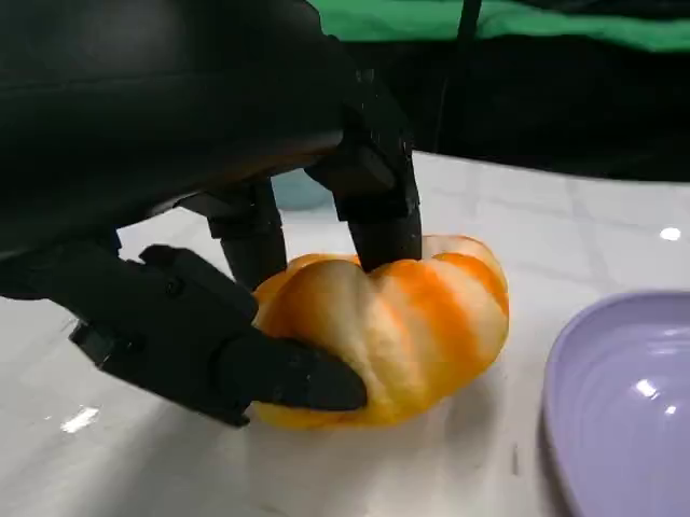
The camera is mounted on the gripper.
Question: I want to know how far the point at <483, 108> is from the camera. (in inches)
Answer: Approximately 25 inches.

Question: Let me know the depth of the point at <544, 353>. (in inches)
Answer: Approximately 8 inches.

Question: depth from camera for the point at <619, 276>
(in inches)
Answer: Approximately 11 inches.

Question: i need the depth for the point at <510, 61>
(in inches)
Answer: Approximately 24 inches.

